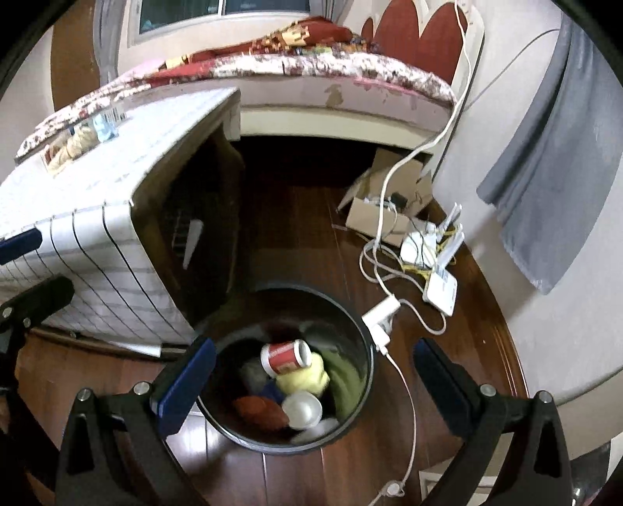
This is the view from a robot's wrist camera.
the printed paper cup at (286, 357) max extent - 10.1 cm
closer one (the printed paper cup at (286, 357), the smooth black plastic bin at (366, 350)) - The smooth black plastic bin
